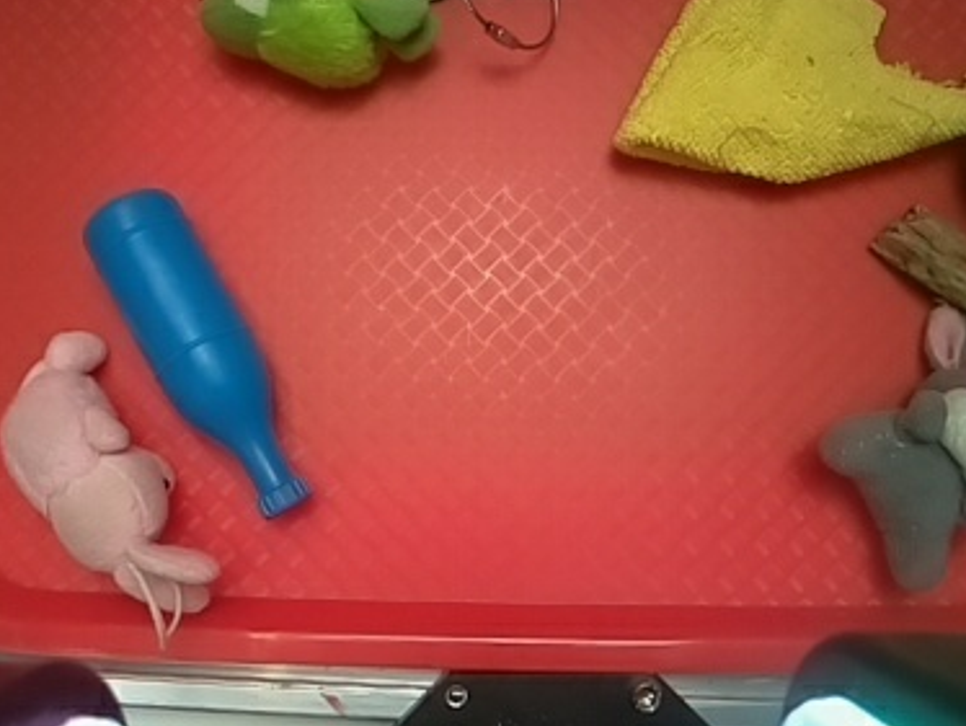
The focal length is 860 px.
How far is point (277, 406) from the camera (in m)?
0.29
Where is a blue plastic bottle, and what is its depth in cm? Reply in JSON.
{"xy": [189, 347], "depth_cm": 26.6}
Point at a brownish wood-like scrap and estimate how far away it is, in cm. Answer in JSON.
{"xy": [956, 272], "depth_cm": 27.6}
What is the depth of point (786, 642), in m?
0.27
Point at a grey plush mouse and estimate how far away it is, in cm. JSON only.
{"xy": [941, 458], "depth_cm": 26.0}
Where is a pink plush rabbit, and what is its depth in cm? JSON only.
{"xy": [89, 487], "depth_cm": 26.5}
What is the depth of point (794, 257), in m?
0.29
